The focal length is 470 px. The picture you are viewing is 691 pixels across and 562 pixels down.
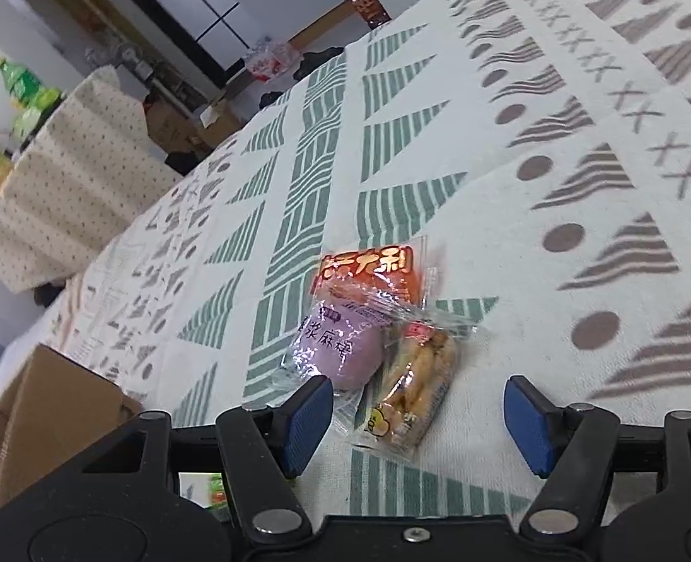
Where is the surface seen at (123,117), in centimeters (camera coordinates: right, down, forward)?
(-50.6, -35.5, 92.2)

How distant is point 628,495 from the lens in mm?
93

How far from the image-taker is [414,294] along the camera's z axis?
201 millimetres

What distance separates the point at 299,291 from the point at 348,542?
0.218 metres

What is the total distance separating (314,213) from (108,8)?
10.875 feet

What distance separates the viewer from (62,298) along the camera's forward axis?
789 mm

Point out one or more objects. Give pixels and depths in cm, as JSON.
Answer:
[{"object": "orange packet", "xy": [369, 270], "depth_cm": 20.9}, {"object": "purple packet", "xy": [341, 346], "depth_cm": 18.7}]

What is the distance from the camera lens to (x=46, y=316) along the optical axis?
845 mm

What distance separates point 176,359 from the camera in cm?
32.7

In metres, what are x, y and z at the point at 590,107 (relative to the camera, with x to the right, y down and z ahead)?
(0.116, -0.085, 0.194)

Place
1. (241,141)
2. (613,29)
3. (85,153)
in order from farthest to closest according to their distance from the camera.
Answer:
(85,153)
(241,141)
(613,29)

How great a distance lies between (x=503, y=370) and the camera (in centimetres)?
15.5

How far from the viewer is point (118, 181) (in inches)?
34.64

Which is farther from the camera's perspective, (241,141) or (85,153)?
(85,153)

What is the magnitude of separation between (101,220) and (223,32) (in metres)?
2.494

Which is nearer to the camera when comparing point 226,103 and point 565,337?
point 565,337

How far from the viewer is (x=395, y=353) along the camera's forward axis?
19.1 cm

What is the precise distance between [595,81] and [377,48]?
268mm
